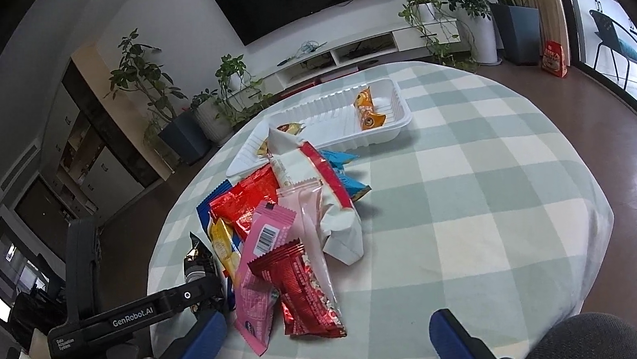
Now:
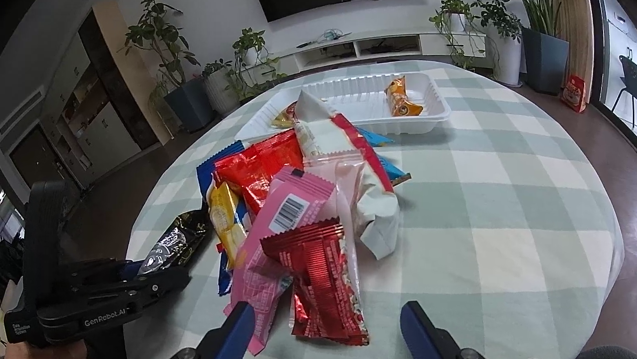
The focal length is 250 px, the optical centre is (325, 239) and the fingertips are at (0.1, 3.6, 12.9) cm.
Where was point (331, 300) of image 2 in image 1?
[304, 302]
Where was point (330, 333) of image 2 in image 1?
[311, 329]
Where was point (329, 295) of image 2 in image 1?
[301, 299]
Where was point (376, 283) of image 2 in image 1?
[350, 284]
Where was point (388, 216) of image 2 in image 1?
[344, 229]
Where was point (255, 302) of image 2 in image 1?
[253, 312]
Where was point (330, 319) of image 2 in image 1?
[307, 318]
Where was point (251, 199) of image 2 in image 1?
[241, 230]
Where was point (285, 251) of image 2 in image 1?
[265, 270]
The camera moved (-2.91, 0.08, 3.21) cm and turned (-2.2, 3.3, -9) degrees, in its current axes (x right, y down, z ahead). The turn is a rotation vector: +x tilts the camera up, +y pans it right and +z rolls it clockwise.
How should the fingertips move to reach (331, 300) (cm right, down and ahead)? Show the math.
In image 1: (304, 302)
Lens distortion: small
With the camera's turn undone = (304, 302) rotated by (2.2, -3.3, 9) degrees = (281, 287)
Parallax in x = 281 - 331 = -50 px
Pixels from centre = 281 - 325 = -44 px
Depth = (focal length × move right - pixels from centre × move ahead) / parallax = (250 × (-2.91) - (-44) × 3.21) / (-50) = (-727.5 - (-141.24)) / (-50) = -586.26 / (-50) = 11.7 cm
Right of the camera = (x - centre x) × depth / focal length = (331 - 325) × 11.7 / 250 = 0.3 cm
Down from the camera = (y - centre y) × depth / focal length = (300 - 239) × 11.7 / 250 = 2.9 cm
Offset = (right, down, depth) - fingertips = (0.3, 2.9, 11.7) - (0.1, 3.6, 12.9) = (0.2, -0.7, -1.2) cm
Between the fingers? maybe
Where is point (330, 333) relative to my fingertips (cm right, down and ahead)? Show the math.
In image 1: (311, 329)
Lens distortion: small
With the camera's turn undone = (311, 329) rotated by (2.2, -3.3, 9) degrees = (284, 314)
Parallax in x = 284 - 330 = -46 px
Pixels from centre = 284 - 325 = -41 px
Depth = (focal length × move right - pixels from centre × move ahead) / parallax = (250 × (-2.91) - (-41) × 3.21) / (-46) = (-727.5 - (-131.61)) / (-46) = -595.89 / (-46) = 13.0 cm
Right of the camera ≈ 0.3 cm
Down from the camera ≈ 5.2 cm
Offset = (right, down, depth) - fingertips = (0.3, 5.2, 13.0) - (0.1, 3.6, 12.9) = (0.2, 1.6, 0.1) cm
Between the fingers? maybe
